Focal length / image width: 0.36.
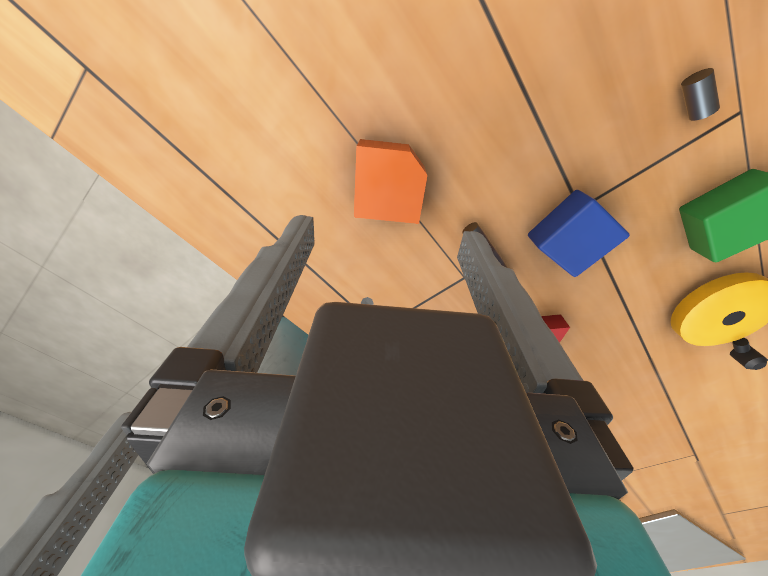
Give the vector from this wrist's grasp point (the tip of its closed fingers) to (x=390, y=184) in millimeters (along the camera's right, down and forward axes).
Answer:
(3, -53, 68)

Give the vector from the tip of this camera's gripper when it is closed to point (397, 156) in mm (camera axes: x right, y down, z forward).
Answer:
(8, -70, 56)

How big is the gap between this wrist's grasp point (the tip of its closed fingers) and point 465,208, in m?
0.138

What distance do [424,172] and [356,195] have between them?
56 mm

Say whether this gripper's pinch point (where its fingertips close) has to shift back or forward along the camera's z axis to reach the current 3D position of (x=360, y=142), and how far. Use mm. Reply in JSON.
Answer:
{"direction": "forward", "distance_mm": 65}

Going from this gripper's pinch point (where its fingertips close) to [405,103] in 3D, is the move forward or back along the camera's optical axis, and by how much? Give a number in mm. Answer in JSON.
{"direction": "forward", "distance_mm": 62}

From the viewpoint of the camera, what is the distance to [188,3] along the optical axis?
0.651ft

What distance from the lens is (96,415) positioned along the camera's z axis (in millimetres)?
1852

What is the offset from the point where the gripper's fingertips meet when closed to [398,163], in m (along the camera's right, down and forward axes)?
(0.009, -0.066, 0.059)

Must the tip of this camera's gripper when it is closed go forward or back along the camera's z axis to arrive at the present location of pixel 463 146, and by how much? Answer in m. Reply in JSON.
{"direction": "forward", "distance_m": 0.079}

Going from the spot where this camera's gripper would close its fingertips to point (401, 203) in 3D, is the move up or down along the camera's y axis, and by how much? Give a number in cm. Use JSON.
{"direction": "up", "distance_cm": 4.1}

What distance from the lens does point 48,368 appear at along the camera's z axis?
159.8 cm

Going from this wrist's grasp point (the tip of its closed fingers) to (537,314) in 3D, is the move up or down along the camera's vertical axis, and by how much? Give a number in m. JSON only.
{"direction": "down", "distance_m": 0.037}

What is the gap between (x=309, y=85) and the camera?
0.223 m

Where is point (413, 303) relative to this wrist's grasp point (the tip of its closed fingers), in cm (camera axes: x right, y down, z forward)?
(3.1, 4.6, 17.4)

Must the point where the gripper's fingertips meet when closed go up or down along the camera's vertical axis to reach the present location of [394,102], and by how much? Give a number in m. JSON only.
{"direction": "up", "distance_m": 0.113}

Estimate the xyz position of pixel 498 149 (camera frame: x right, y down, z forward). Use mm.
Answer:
(94, -114, 246)

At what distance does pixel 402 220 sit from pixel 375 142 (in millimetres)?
64

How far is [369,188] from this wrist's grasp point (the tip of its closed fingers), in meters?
0.088

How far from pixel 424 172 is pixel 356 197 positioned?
57 millimetres
